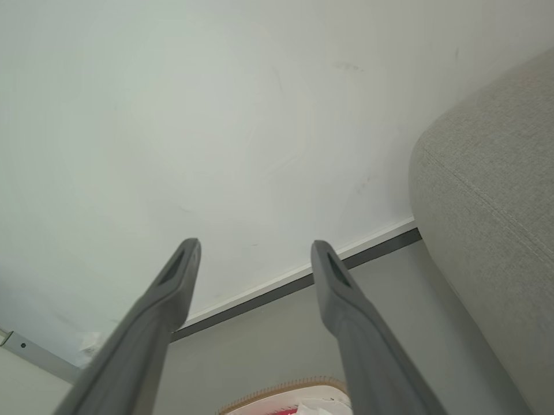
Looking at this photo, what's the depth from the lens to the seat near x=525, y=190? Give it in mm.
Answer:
246 mm
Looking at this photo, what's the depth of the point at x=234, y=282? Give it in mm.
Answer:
755 mm
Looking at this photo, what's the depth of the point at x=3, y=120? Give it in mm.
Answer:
510 mm
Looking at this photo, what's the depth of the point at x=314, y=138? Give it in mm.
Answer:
555 mm
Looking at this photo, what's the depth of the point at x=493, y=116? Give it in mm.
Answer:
322 mm
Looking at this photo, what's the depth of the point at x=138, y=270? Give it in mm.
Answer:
723 mm
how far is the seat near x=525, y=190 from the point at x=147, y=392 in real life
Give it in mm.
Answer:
311 mm
